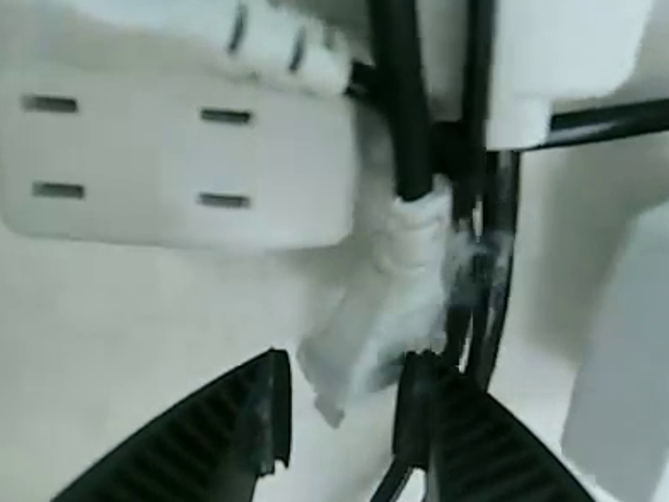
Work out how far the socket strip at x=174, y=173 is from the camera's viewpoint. Roughly 4.0 in from the viewpoint.
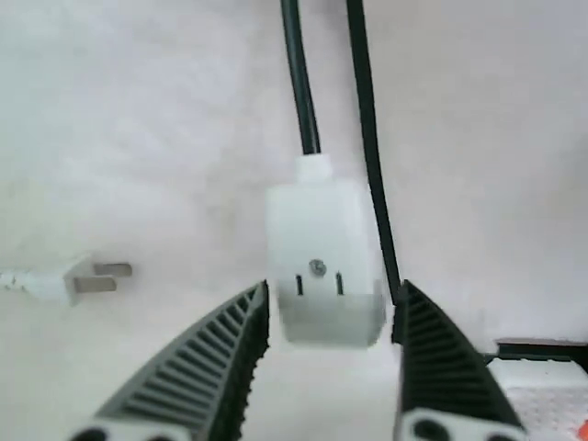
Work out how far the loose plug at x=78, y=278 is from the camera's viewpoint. Roughly 6.1 in from the viewpoint.
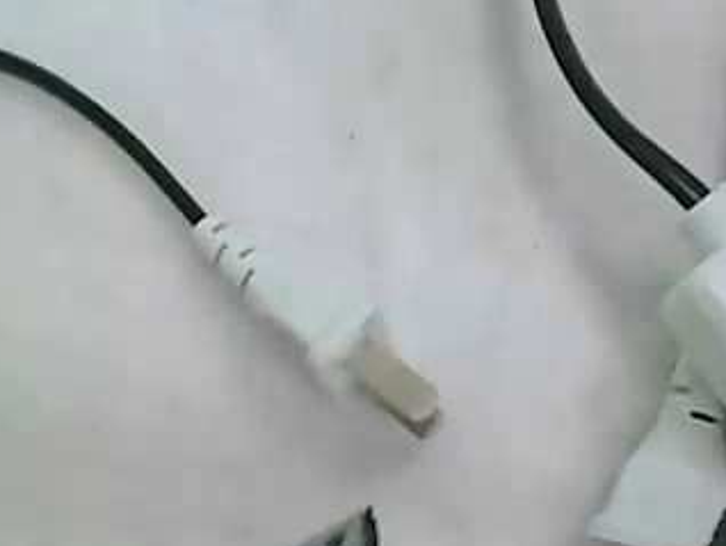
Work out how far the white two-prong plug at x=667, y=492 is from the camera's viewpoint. Roughly 6.2 in from the viewpoint.
